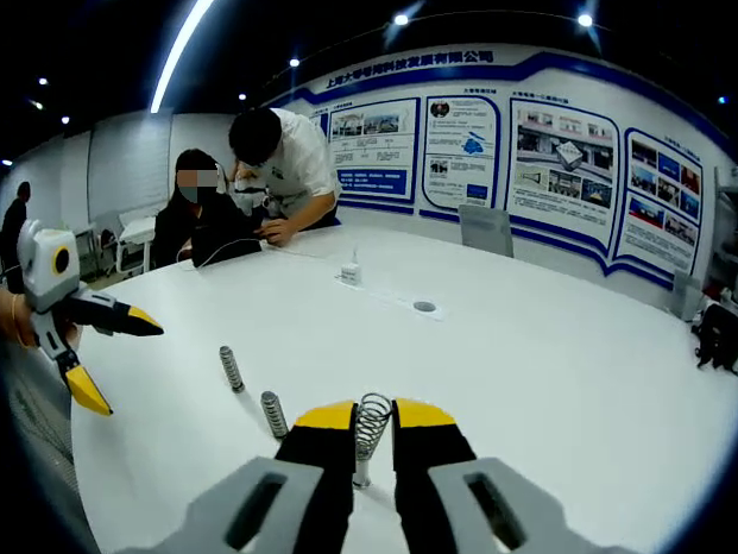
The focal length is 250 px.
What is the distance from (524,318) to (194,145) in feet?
16.73

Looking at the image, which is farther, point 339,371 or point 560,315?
point 560,315

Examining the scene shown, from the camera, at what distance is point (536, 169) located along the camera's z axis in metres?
1.49

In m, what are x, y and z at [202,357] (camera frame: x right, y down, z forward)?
(-0.228, 0.107, 0.273)

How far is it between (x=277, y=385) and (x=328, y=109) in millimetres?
3175

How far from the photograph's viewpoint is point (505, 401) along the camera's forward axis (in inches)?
9.07

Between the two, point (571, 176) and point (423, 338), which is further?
point (571, 176)

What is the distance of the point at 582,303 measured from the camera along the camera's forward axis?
1.583 feet

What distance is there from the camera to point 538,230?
1.63m

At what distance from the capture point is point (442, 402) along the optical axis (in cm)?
23.7

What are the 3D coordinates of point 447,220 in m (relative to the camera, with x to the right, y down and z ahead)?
(0.698, -0.508, 2.120)

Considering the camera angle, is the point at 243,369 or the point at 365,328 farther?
the point at 365,328

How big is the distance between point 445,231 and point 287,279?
1893mm

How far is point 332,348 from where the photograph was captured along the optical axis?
0.32 meters

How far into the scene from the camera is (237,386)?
0.756 ft

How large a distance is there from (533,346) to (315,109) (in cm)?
339.5

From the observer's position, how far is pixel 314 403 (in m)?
0.23
